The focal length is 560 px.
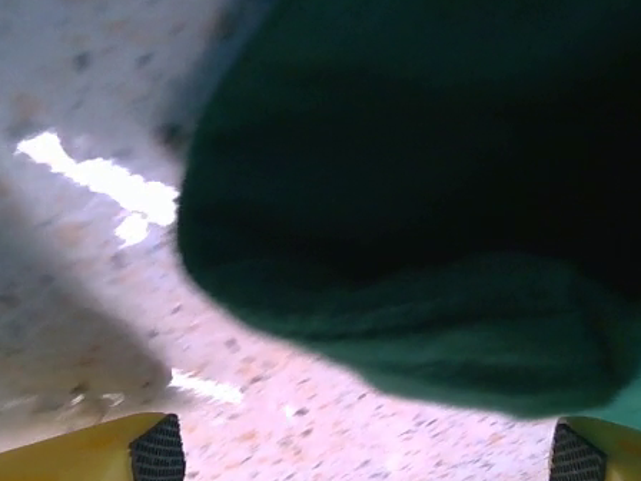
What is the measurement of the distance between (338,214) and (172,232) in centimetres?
2.2

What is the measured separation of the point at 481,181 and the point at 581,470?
0.045 metres

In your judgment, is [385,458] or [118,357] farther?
[385,458]

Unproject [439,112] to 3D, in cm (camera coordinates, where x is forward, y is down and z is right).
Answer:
(6.9, -1.6, 1.5)

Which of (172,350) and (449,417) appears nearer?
(172,350)

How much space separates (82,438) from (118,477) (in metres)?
0.011

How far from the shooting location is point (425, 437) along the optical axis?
0.474ft

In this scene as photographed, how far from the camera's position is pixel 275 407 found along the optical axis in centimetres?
11.0

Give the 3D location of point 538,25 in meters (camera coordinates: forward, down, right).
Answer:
(0.065, -0.026, 0.026)

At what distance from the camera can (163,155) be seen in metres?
0.065

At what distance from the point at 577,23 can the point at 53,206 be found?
6.6 centimetres

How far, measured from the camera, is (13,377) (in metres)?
0.082

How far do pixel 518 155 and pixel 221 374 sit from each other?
0.061 m

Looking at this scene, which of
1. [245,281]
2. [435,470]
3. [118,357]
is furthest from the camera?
[435,470]

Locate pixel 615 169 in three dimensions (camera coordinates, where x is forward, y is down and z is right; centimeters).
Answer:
(8.5, -1.1, 4.7)

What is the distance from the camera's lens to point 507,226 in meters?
0.085

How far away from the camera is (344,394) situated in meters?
0.115

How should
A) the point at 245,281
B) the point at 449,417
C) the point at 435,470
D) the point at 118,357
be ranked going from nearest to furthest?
1. the point at 245,281
2. the point at 118,357
3. the point at 449,417
4. the point at 435,470

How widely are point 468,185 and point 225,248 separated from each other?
0.115 ft

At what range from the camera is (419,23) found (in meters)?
0.060

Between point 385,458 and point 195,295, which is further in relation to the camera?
point 385,458

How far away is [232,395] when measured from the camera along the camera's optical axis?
0.103m

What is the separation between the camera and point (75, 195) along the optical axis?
65mm
